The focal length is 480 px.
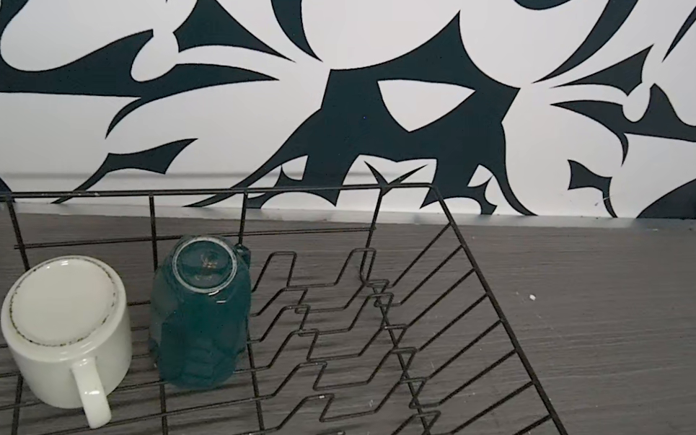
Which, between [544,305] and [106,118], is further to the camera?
[544,305]

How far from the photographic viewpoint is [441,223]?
66.6 cm

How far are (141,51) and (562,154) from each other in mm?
553

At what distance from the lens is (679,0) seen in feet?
1.83

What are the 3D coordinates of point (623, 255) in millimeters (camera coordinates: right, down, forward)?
(384, 49, 741)

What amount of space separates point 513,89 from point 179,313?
45.1cm

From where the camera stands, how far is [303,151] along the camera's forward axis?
0.57 m

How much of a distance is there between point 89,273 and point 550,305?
53.2 cm

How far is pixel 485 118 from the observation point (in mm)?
611

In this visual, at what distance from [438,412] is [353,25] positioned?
1.145ft

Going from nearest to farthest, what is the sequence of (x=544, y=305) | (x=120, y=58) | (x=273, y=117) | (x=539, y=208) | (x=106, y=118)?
(x=120, y=58)
(x=106, y=118)
(x=273, y=117)
(x=544, y=305)
(x=539, y=208)

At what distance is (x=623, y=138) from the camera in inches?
27.79

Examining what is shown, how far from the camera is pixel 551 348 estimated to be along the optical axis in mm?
590

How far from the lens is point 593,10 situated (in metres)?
0.54

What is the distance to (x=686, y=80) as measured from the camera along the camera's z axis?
65.3 cm

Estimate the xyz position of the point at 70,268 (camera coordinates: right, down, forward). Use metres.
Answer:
(-0.211, 0.036, 0.343)

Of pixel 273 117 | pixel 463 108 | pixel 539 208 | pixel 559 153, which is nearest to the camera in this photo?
pixel 273 117

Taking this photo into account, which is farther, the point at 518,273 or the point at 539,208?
the point at 539,208

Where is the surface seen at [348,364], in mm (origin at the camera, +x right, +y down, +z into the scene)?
(-3, 136, 488)

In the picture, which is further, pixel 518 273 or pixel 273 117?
pixel 518 273

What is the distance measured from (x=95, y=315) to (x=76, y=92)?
0.23 metres

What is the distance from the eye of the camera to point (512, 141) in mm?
654

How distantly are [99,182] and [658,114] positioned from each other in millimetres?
711
